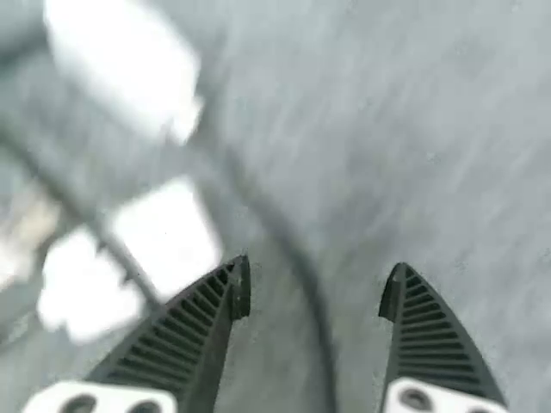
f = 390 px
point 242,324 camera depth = 0.153 meters.
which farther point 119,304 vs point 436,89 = Point 436,89.
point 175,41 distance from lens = 0.175 meters.
